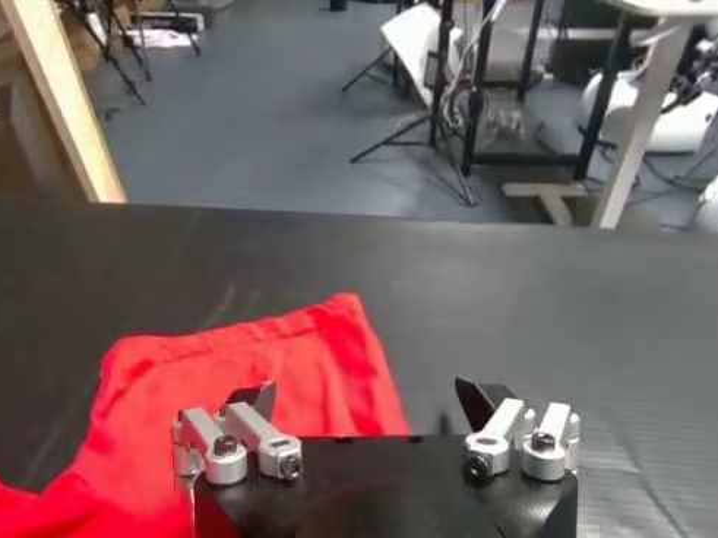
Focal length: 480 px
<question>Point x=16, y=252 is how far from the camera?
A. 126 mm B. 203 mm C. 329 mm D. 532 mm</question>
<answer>C</answer>
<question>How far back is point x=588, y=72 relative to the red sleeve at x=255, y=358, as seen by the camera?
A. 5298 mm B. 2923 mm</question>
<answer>B</answer>
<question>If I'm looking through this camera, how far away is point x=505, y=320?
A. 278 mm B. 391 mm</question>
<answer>A</answer>
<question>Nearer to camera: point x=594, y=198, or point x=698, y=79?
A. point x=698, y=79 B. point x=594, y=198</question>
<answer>A</answer>
